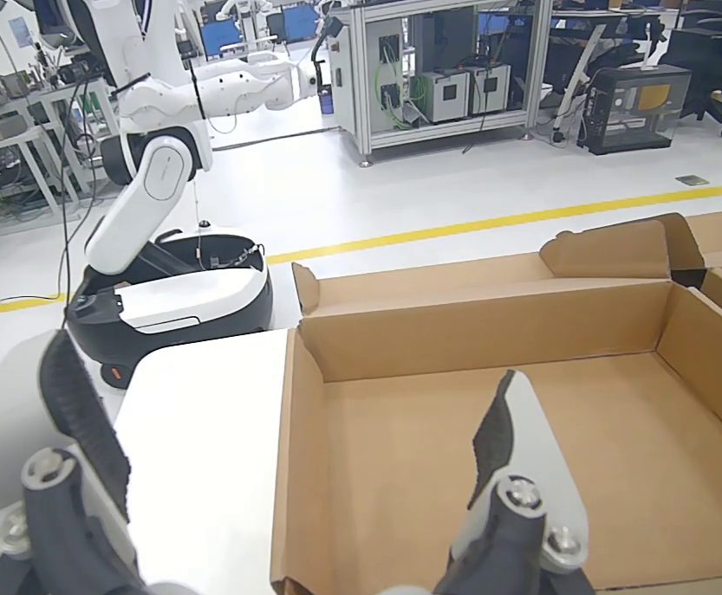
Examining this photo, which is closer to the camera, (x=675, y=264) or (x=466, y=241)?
(x=675, y=264)

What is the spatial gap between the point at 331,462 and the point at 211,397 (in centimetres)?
14.6

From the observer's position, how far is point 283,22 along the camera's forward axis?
4.42m

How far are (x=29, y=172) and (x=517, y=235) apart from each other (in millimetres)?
3853

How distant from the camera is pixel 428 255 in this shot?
2.06 metres

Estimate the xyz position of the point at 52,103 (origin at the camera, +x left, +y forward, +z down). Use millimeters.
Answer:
(2362, 2957, -1537)

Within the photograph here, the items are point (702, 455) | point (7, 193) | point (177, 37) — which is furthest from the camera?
point (7, 193)

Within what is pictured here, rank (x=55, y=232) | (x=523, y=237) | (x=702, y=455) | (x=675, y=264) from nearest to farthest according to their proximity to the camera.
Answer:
(x=702, y=455) → (x=675, y=264) → (x=523, y=237) → (x=55, y=232)

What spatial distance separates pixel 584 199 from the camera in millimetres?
2428

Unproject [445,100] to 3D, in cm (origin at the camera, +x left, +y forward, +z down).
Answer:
(-56.4, 311.3, -133.2)

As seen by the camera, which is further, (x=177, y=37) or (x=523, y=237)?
(x=523, y=237)

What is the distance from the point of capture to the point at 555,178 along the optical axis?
266.3 cm

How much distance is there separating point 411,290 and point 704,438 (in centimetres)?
34.1

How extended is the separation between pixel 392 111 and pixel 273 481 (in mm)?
3184

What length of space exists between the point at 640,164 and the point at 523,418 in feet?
10.46

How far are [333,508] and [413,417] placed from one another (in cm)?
10.4

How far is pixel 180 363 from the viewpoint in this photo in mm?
421

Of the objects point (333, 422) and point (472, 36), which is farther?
point (472, 36)

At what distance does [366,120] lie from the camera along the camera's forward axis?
9.913ft

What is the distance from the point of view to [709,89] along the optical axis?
316.9cm

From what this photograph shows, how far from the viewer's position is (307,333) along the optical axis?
0.37 metres

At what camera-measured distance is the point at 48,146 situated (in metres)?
2.95

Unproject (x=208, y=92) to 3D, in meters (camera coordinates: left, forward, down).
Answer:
(0.356, 0.978, -0.485)
